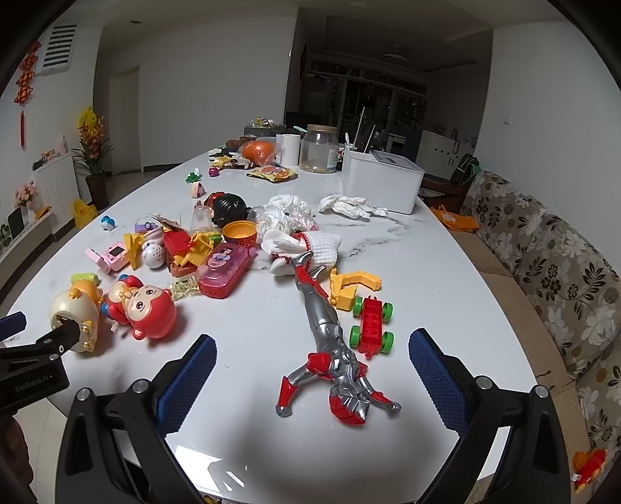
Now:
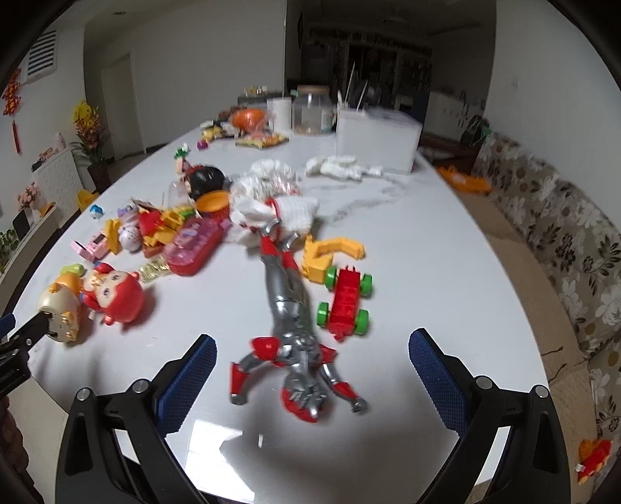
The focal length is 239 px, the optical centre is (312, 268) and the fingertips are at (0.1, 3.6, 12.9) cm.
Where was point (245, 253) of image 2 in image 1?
[273, 280]
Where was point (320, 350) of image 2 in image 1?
[358, 365]
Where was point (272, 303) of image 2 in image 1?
[314, 325]
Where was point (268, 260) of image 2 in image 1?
[306, 288]
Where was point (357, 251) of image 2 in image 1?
[376, 283]
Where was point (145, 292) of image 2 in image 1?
[176, 310]
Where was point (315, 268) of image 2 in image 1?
[344, 297]
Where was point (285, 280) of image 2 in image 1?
[324, 305]
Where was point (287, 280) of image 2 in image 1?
[326, 306]
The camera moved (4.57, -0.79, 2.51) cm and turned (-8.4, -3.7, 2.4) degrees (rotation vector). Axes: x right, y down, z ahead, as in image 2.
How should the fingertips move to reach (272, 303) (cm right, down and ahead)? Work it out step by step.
In image 1: (314, 325)
Lens distortion: small
Without the rotation = (314, 325) rotated by (8.4, 3.7, -2.4) degrees = (331, 289)
Disparity in x = 331 − 272 = 59 px
Pixels from centre = 331 − 312 = 19 px
Depth = (focal length × move right − pixels from centre × move ahead) ÷ disparity = (239 × 4.57 − 19 × 2.51) ÷ 59 = (1092.23 − 47.69) ÷ 59 = 1044.54 ÷ 59 = 17.7 cm
Right of the camera = (x − centre x) × depth ÷ focal length = (272 − 312) × 17.7 ÷ 239 = -3.0 cm
Down from the camera = (y − centre y) × depth ÷ focal length = (303 − 268) × 17.7 ÷ 239 = 2.6 cm
Offset = (right, down, depth) − fingertips = (-3.0, 2.6, 17.7) − (0.1, 3.6, 12.9) = (-3.1, -1.0, 4.8) cm
Between the fingers? no
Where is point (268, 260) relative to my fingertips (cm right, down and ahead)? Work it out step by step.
In image 1: (306, 288)
Lens distortion: small
Without the rotation = (306, 288) rotated by (8.4, 3.7, -2.4) degrees = (322, 253)
Disparity in x = 322 − 268 = 54 px
Pixels from centre = 322 − 312 = 10 px
Depth = (focal length × move right − pixels from centre × move ahead) ÷ disparity = (239 × 4.57 − 10 × 2.51) ÷ 54 = (1092.23 − 25.1) ÷ 54 = 1067.13 ÷ 54 = 19.8 cm
Right of the camera = (x − centre x) × depth ÷ focal length = (268 − 312) × 19.8 ÷ 239 = -3.6 cm
Down from the camera = (y − centre y) × depth ÷ focal length = (260 − 268) × 19.8 ÷ 239 = -0.7 cm
Offset = (right, down, depth) − fingertips = (-3.6, -0.7, 19.8) − (0.1, 3.6, 12.9) = (-3.7, -4.3, 6.9) cm
Between the fingers? no
